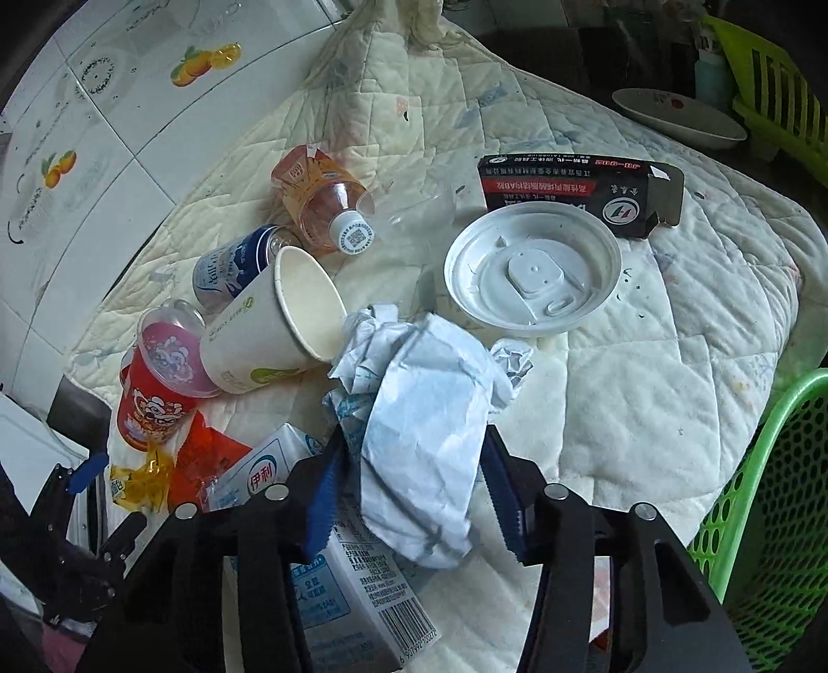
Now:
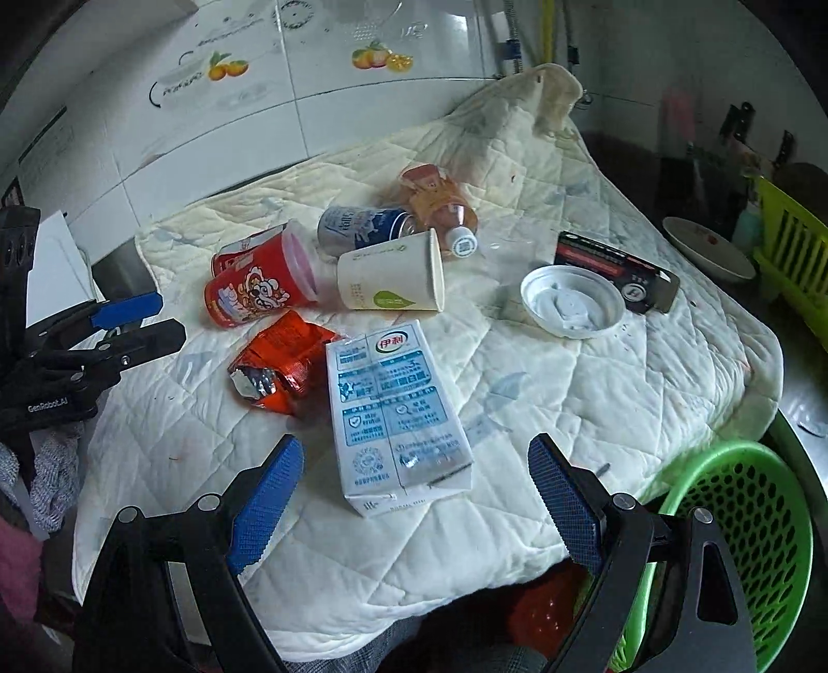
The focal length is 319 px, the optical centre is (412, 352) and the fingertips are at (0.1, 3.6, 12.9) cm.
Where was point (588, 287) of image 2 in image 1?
[552, 228]
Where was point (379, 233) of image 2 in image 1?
[246, 274]
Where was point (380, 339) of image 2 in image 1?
[250, 473]
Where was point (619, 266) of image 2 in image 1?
[586, 180]
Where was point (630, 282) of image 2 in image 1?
[611, 199]
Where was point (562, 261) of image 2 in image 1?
[499, 201]
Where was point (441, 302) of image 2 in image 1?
[331, 349]
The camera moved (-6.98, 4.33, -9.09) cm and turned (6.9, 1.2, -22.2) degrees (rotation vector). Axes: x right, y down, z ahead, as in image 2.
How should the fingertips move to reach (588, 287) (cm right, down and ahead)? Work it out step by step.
Match in image 1: (552, 228)
Lens distortion: too large to triangulate
Depth by eye ~ 26.7 cm
Right of the camera ~ 16.7 cm
Down from the camera ~ -6.2 cm
Offset = (right, down, depth) - fingertips = (16.7, -6.2, 26.7) - (0.1, 3.6, 12.9) = (16.6, -9.8, 13.8) cm
Between the fingers? no
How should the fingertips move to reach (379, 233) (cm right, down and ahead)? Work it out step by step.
Match in image 1: (246, 274)
Lens distortion: too large to triangulate
Depth by eye ~ 31.0 cm
Right of the camera ~ -3.4 cm
Down from the camera ~ -12.1 cm
Offset = (right, down, depth) - fingertips = (-3.4, -12.1, 31.0) - (0.1, 3.6, 12.9) = (-3.5, -15.7, 18.1) cm
Between the fingers? no
